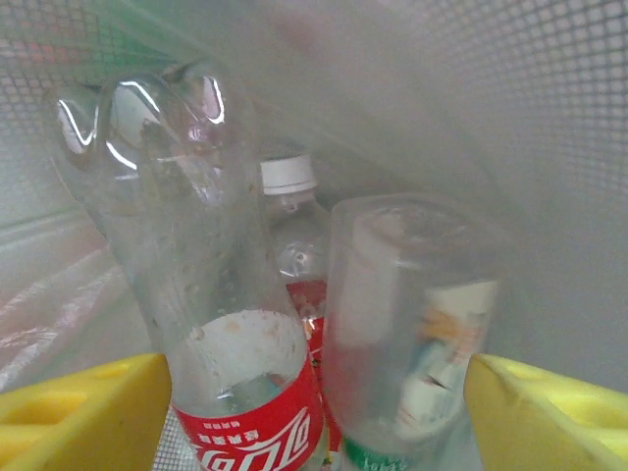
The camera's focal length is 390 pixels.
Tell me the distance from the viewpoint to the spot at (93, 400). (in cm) 6.8
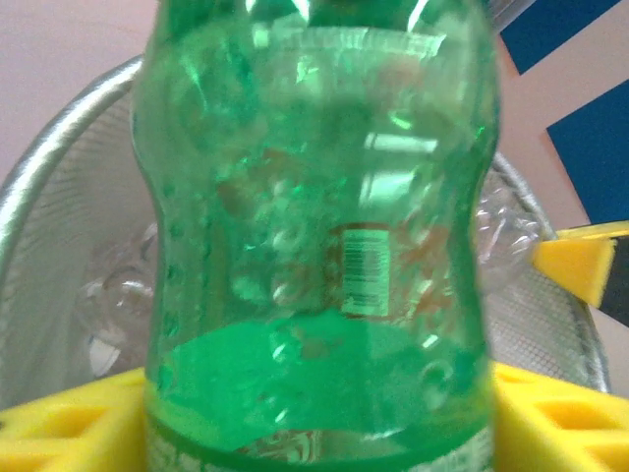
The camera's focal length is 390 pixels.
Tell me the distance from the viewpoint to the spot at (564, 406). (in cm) 7.0
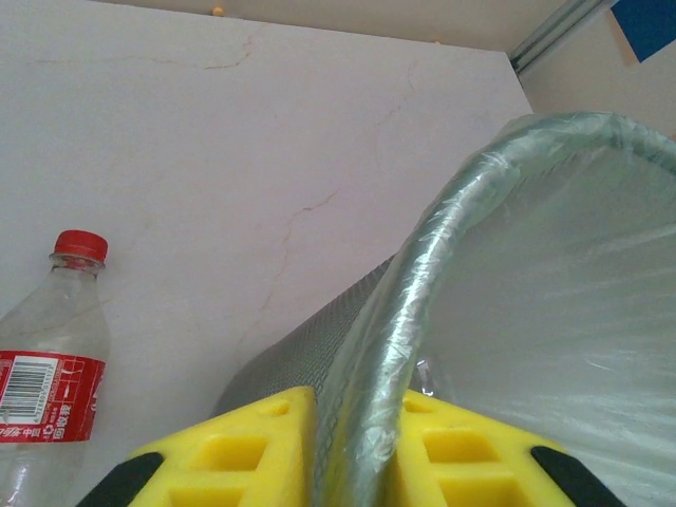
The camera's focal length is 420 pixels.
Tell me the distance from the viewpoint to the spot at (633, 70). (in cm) 60.5
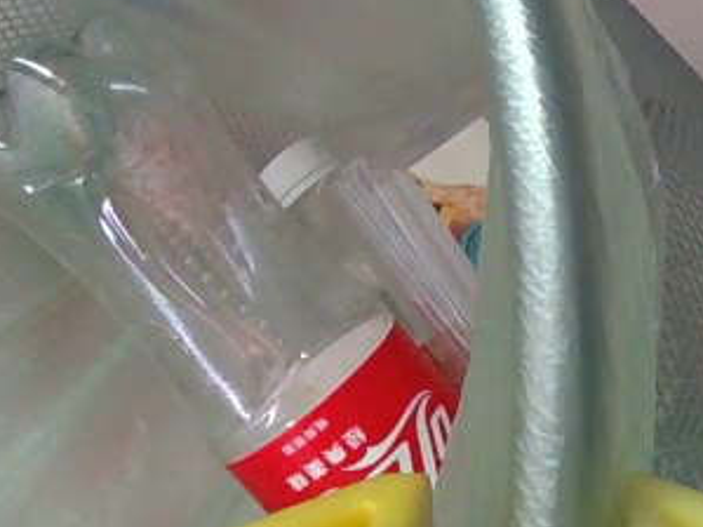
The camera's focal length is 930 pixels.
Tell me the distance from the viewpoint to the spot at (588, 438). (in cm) 7.4
